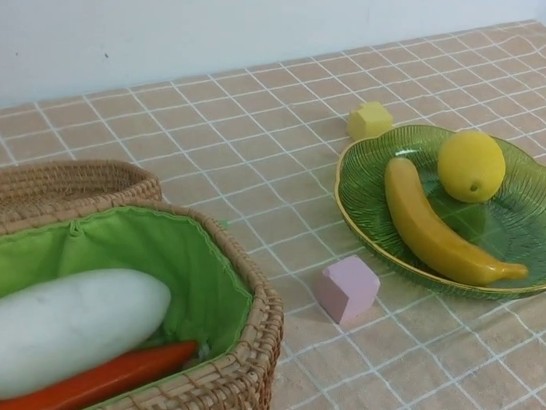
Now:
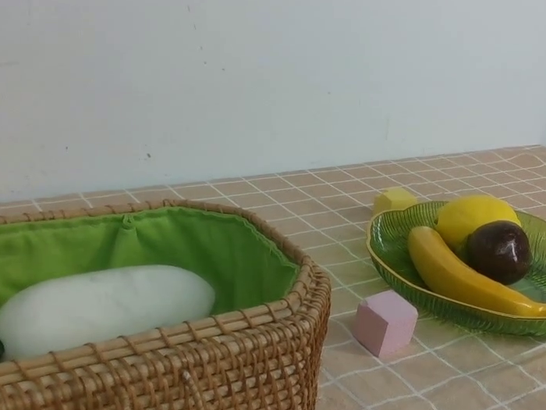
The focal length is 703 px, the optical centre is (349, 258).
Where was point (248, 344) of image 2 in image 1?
[193, 408]
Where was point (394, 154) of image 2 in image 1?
[377, 41]
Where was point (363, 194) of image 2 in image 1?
[339, 98]
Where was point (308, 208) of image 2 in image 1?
[280, 119]
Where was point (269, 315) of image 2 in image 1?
[216, 373]
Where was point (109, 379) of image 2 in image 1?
out of view
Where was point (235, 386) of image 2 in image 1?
out of view
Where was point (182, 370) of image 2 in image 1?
out of view
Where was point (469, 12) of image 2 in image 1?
out of view
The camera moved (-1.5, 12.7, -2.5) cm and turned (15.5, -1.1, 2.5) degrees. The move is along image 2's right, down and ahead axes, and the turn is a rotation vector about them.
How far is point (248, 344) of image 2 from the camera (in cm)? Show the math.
In image 1: (193, 408)
Lens distortion: small
Without the rotation = (193, 408) rotated by (-15.5, 1.1, -2.5) degrees = (204, 631)
Disparity in y = 631 - 344 = 287 px
Pixels from centre = 631 - 258 = 373 px
Depth = (focal length × move down - pixels from centre × move ahead) / disparity = (703 × 12.7 - 373 × (-2.5)) / 287 = (8928.1 - (-932.5)) / 287 = 9860.6 / 287 = 34.4 cm
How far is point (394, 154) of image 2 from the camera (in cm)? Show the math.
In image 1: (377, 41)
Lens distortion: small
Without the rotation = (377, 41) rotated by (-15.5, 1.1, -2.5) degrees = (384, 236)
Disparity in y = 236 - 154 = 82 px
Pixels from centre = 236 - 258 = -22 px
Depth = (focal length × move down - pixels from centre × move ahead) / disparity = (703 × 12.7 - (-22) × (-2.5)) / 82 = (8928.1 - 55) / 82 = 8873.1 / 82 = 108.2 cm
